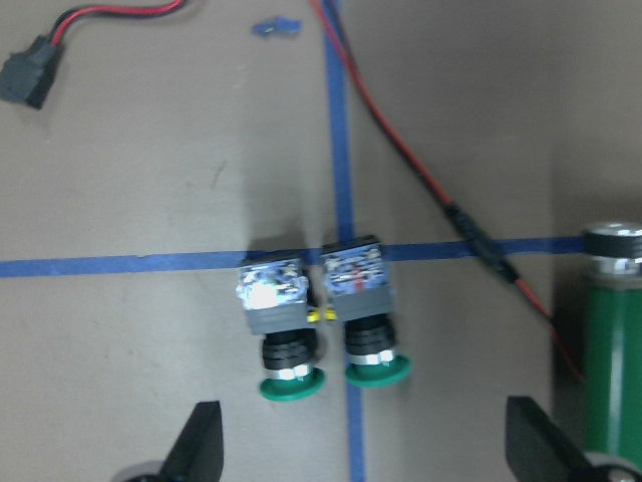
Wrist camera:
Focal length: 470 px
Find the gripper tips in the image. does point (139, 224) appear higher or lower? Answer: higher
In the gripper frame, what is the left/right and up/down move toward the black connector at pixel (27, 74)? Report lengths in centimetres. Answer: left 16.7, up 13.5
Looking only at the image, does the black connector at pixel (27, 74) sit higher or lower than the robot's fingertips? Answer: higher
